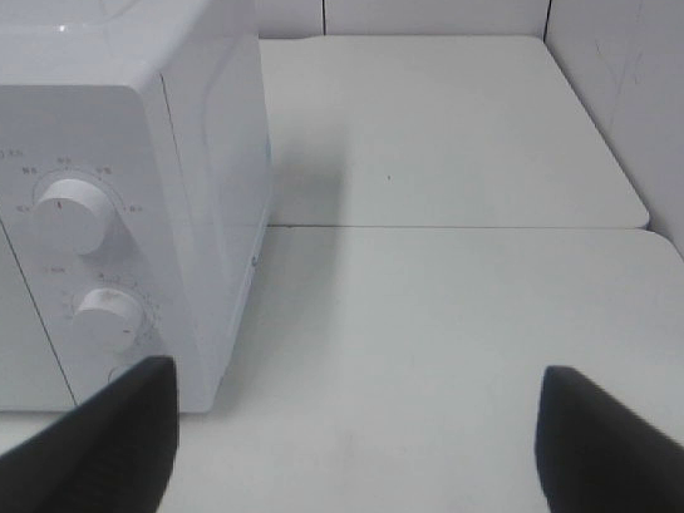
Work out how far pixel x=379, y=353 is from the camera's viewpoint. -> 0.488 metres
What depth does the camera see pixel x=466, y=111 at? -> 0.816 metres
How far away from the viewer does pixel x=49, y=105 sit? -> 0.301 metres
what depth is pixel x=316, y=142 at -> 0.756 metres
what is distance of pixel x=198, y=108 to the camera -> 0.383 metres
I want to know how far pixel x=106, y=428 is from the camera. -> 0.089 metres
